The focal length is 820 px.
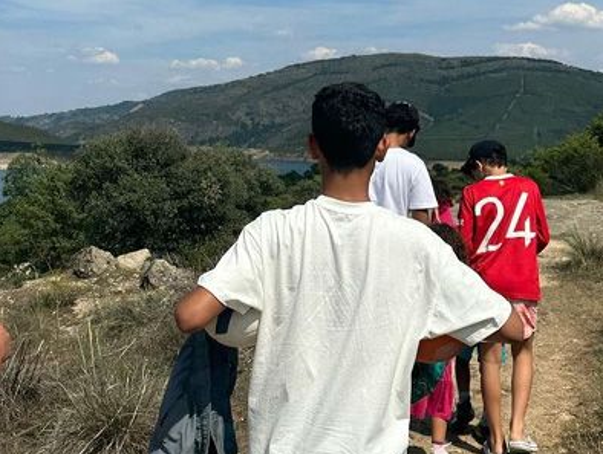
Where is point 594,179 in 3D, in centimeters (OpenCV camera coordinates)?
(818, -134, 2331)

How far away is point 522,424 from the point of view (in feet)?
16.4

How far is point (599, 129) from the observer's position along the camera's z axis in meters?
37.1

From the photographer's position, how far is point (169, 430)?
240 cm

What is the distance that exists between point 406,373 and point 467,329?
0.20m

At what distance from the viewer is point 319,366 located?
7.07 ft

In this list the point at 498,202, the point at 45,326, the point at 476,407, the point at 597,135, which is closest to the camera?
the point at 498,202

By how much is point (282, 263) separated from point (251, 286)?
100 mm

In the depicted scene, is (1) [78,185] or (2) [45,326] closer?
(2) [45,326]

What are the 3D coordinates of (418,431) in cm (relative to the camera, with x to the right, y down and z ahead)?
(77, 135, 554)

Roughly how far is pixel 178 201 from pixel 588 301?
17.3 metres

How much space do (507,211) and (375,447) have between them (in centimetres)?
274

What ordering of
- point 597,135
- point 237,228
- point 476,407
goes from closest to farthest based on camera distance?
point 476,407 < point 237,228 < point 597,135

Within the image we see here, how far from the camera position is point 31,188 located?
1330 inches

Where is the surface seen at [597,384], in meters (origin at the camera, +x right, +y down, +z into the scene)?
(2.14, 1.14, 6.12)

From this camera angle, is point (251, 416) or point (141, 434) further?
point (141, 434)

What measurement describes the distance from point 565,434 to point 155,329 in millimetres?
3682

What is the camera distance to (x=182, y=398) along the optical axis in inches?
94.4

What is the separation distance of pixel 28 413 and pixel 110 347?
1.29 m

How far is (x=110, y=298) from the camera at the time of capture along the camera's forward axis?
9.79 m

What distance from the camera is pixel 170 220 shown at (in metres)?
24.6

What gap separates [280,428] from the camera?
7.19 feet
